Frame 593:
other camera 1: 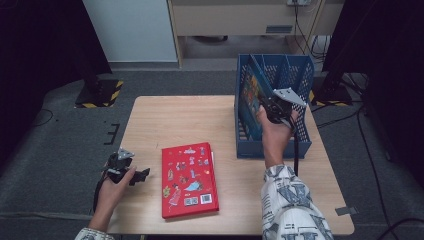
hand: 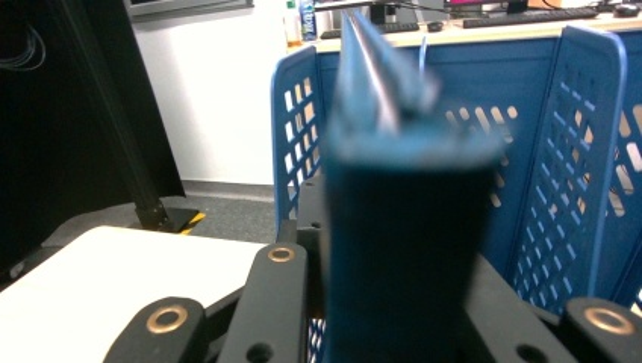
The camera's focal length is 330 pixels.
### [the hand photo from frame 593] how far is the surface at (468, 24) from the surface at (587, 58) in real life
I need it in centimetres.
135 cm.

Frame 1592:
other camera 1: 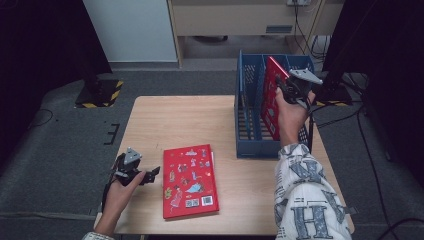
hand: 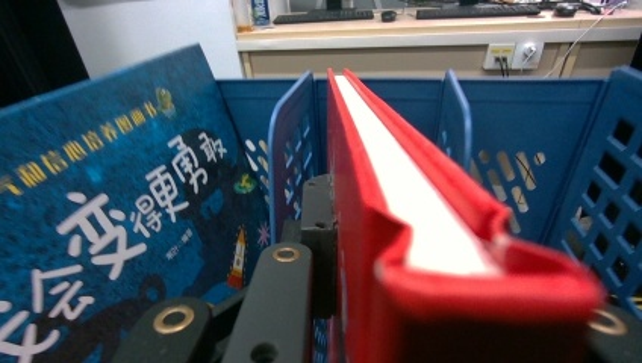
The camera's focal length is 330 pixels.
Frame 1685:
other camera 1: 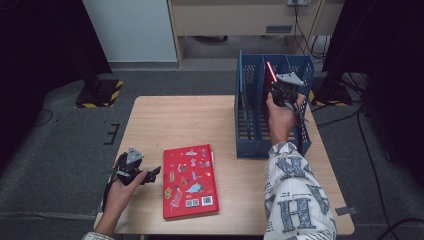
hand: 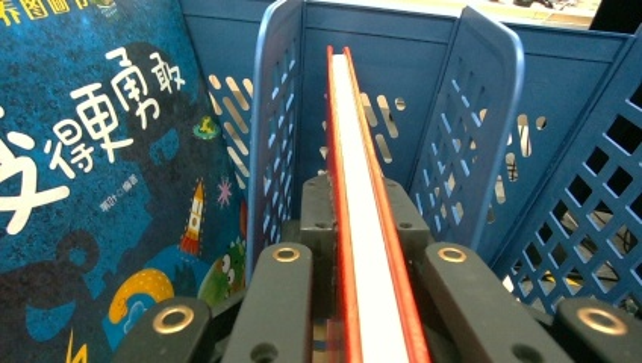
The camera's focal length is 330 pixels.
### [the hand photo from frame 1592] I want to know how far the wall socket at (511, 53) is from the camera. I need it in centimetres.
113 cm.

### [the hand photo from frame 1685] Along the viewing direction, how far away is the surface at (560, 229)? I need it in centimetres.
19 cm.

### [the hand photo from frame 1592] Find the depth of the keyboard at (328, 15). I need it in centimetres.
148 cm.

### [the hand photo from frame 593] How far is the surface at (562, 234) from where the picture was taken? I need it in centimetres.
19 cm.

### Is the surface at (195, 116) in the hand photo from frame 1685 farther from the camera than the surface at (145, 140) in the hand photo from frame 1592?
Yep.

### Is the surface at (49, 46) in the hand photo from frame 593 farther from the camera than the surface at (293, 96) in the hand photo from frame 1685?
Yep.

